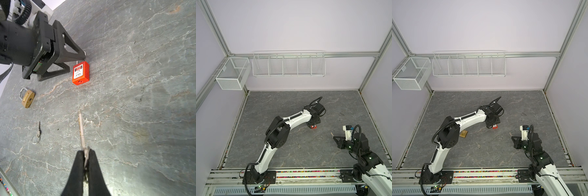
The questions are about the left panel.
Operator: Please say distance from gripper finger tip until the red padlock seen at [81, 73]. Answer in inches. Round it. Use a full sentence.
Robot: The gap from the gripper tips to the red padlock seen at [81, 73] is around 7 in.
